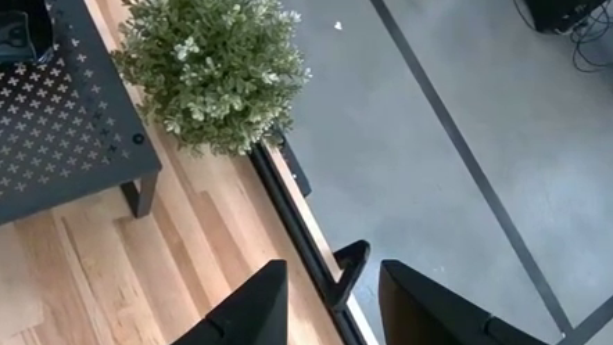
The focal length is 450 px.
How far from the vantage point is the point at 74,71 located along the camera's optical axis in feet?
1.24

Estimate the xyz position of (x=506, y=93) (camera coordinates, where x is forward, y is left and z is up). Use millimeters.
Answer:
(2235, -977, 383)

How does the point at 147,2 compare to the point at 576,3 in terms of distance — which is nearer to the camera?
the point at 147,2

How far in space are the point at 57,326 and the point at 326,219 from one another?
118.9 cm

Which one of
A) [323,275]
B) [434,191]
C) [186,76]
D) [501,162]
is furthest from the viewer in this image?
[501,162]

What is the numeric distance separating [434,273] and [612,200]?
1.20 meters

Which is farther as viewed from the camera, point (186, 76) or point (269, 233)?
point (269, 233)

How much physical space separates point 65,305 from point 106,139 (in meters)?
0.19

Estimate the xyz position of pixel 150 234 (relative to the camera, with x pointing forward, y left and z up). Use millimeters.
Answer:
(498, 176, -70)

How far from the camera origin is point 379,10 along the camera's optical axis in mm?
2121

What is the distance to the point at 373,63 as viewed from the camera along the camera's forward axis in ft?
6.48

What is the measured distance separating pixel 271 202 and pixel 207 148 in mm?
105

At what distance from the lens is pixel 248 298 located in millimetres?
80

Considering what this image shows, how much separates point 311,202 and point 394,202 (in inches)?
13.63

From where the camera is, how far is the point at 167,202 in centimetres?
52.0

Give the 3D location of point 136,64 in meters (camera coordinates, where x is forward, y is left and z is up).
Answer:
(0.411, 0.155, 0.098)

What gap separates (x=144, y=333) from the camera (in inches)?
17.99

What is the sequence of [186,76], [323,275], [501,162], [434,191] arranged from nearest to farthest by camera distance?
[186,76] → [323,275] → [434,191] → [501,162]

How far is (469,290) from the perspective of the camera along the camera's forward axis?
168.2 cm

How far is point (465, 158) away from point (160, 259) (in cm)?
169.4

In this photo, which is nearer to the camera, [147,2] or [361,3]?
[147,2]

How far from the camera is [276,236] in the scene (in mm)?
556

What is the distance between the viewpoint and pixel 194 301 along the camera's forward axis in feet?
1.60
